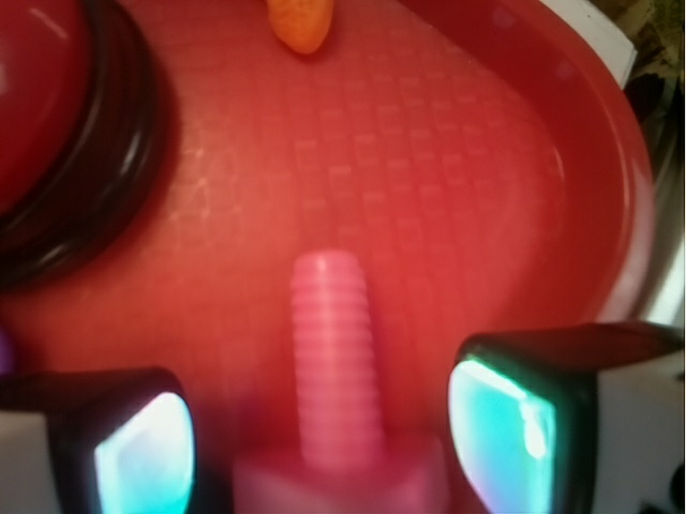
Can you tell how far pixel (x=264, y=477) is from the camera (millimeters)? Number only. 69
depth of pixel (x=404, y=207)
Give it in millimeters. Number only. 97
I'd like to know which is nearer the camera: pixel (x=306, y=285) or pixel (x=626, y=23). pixel (x=306, y=285)
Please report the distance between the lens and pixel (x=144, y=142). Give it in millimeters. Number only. 83
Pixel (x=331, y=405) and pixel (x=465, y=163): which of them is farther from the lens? pixel (x=465, y=163)
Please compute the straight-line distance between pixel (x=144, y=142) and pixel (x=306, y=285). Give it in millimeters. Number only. 52
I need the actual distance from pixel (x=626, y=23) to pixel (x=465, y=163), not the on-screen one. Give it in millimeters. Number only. 102
